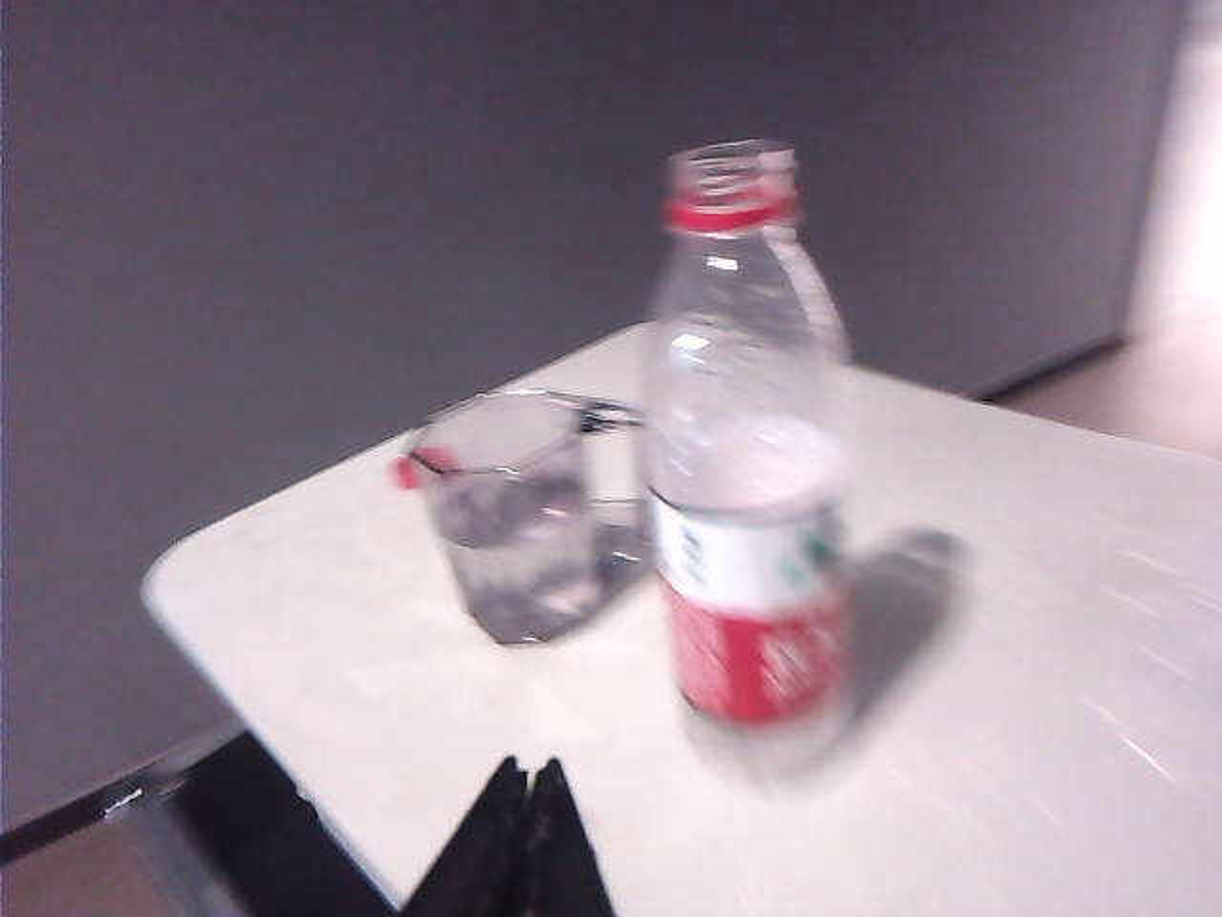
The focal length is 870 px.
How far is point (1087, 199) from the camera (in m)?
2.127
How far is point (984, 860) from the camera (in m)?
0.298
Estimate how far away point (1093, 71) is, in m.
1.948
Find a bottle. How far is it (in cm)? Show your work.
Pixel: (745, 449)
Edges: (648, 431), (837, 431)
Size in pixels = 837 - 648 = 189 px
Actual size ≈ 5.9 cm
Distance = focal length × actual size / size in pixels = 870 × 5.9 / 189 = 27.2 cm
